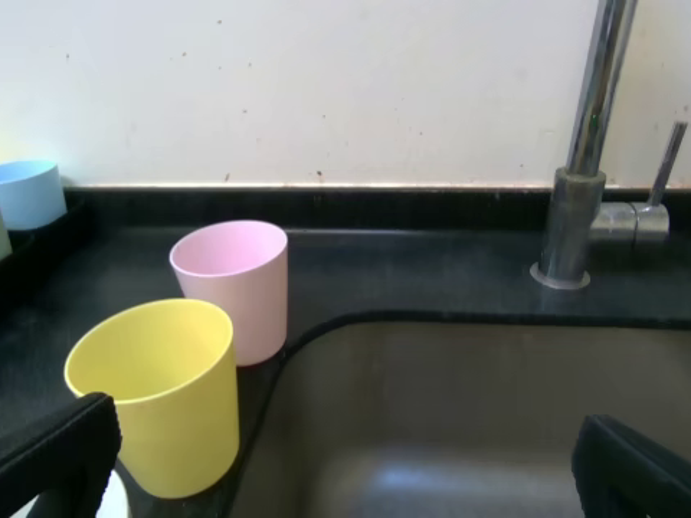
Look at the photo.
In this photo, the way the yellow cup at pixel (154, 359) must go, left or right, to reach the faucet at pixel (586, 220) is right.
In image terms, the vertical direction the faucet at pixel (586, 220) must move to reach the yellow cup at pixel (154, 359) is down.
